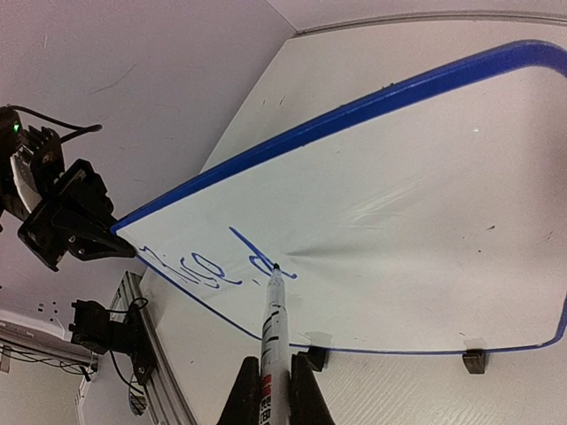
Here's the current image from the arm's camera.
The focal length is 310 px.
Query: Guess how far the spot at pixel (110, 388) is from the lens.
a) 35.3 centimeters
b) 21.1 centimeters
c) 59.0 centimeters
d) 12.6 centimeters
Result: c) 59.0 centimeters
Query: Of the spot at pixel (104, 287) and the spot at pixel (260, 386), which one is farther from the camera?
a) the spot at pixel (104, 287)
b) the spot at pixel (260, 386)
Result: a) the spot at pixel (104, 287)
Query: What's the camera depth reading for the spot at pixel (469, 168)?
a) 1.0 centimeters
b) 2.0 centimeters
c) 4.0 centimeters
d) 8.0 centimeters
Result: d) 8.0 centimeters
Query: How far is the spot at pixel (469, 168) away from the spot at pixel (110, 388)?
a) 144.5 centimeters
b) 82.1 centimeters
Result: b) 82.1 centimeters
